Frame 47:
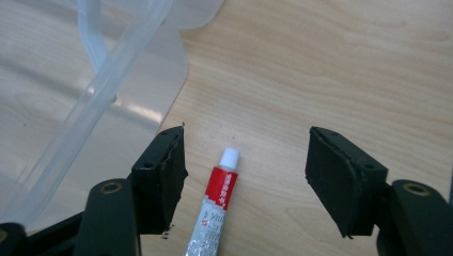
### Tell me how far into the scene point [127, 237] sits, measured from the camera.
5.1 cm

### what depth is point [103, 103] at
12.4 cm

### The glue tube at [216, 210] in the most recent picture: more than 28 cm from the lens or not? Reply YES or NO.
NO

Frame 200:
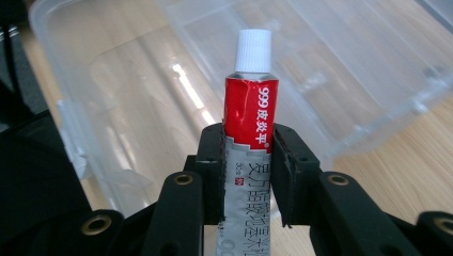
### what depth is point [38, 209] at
27.4 cm

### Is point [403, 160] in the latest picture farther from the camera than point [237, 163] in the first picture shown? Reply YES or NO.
YES

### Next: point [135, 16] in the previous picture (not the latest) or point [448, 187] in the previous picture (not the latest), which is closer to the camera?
point [448, 187] in the previous picture (not the latest)

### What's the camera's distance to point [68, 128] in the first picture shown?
21.8 cm

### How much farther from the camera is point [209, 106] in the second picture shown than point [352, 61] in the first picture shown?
9.8 cm

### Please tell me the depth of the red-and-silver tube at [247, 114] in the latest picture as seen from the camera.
9.2 cm

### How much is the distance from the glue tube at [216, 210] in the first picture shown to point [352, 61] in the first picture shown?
19.3 cm

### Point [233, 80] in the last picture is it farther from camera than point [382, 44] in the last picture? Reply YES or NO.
NO

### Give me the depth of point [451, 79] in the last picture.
35.0 cm

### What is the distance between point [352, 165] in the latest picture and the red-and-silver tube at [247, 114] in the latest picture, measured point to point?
27.1 cm

